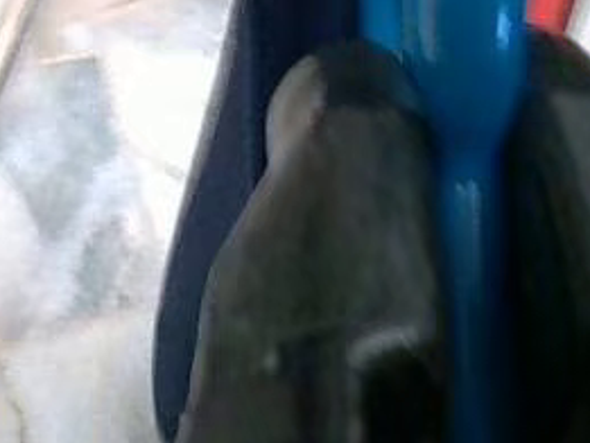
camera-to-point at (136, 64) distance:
99.7 cm.
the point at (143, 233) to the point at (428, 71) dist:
84.9 cm.
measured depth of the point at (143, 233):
90.4 cm.
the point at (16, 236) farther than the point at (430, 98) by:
80.4 cm.
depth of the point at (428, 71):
7.0 cm.
